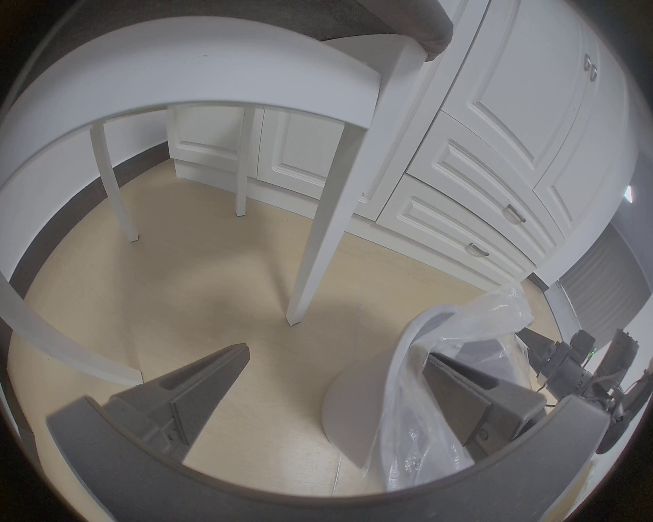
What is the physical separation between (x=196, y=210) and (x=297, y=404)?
58.3 cm

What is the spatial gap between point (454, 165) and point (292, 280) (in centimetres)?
51.3

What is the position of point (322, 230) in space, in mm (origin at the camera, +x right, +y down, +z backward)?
(-3, -30, -169)

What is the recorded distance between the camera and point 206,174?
1.722 ft

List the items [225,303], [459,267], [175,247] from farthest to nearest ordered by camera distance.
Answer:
1. [459,267]
2. [175,247]
3. [225,303]

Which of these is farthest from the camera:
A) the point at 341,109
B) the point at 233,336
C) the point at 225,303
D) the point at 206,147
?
the point at 206,147

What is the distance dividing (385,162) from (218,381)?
0.510 m

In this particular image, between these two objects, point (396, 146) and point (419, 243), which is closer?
point (396, 146)

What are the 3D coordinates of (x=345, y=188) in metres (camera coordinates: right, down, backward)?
(0.015, -0.058, -0.133)

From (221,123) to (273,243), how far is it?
396 mm

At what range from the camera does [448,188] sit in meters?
0.407

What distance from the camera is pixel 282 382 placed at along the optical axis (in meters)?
0.272

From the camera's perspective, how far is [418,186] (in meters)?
0.429

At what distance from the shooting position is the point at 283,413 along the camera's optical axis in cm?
23.7

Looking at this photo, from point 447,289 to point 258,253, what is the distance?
661mm

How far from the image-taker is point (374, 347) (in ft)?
1.208

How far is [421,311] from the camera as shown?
47.5 centimetres

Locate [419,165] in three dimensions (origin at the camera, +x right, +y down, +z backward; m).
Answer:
(0.240, -0.248, -0.389)

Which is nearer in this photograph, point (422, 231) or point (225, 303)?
point (225, 303)

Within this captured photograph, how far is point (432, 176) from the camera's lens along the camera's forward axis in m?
0.399

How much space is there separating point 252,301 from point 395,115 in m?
0.379

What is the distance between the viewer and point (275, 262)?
1.444 ft

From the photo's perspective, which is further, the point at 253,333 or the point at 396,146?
the point at 396,146
